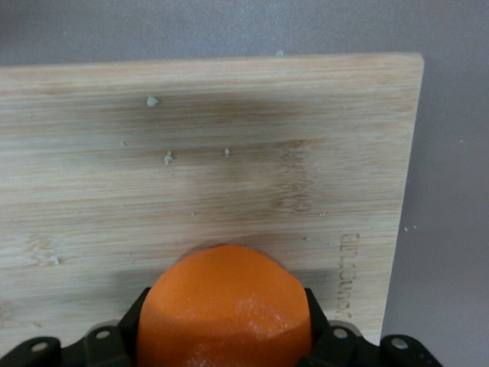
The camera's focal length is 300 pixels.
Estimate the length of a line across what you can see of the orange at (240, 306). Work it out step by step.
Physical size ≈ 6.7 cm
Opposite edges: (143, 306), (307, 306)
Size in pixels = 307 − 143 = 164 px
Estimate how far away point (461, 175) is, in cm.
15.8
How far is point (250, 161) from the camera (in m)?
0.133
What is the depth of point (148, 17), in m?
0.122
